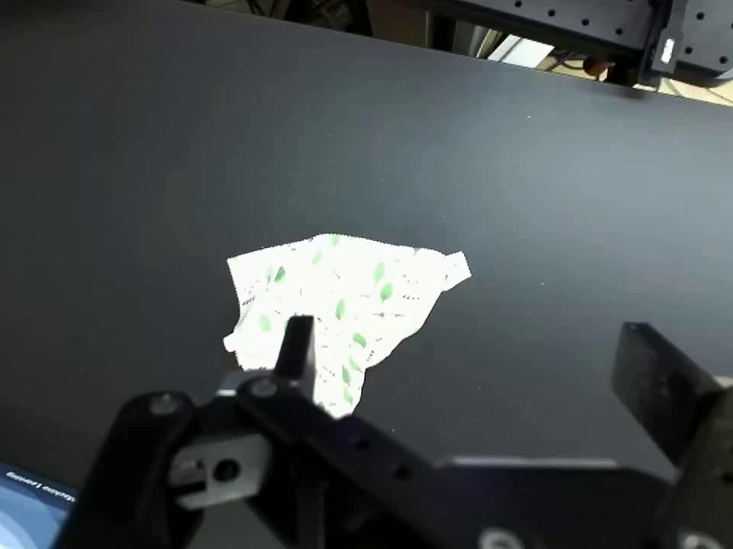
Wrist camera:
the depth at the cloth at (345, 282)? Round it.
Approx. 52 cm
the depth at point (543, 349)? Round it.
Approx. 52 cm
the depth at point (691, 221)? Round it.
Approx. 50 cm
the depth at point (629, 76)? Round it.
Approx. 53 cm
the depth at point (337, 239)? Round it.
Approx. 53 cm
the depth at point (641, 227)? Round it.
Approx. 51 cm
